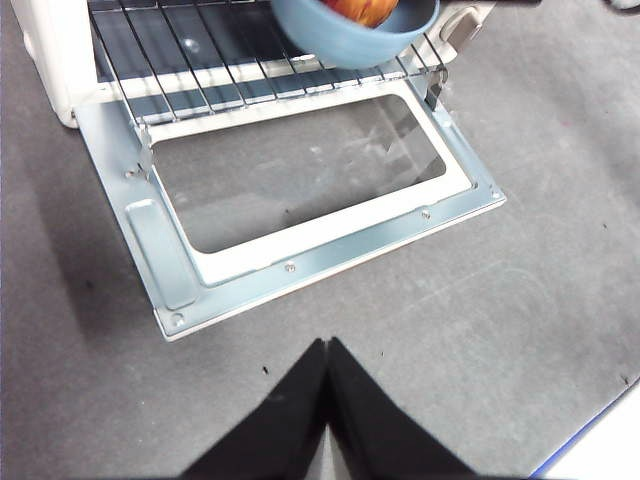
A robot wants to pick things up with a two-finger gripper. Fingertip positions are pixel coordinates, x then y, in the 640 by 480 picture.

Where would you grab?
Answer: [[419, 81], [439, 106]]

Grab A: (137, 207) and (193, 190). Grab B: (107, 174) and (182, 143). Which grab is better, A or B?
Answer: B

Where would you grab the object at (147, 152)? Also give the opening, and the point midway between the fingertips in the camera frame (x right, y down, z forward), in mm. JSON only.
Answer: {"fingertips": [[123, 164], [167, 153]], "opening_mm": 28, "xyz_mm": [-115, -52, 289]}

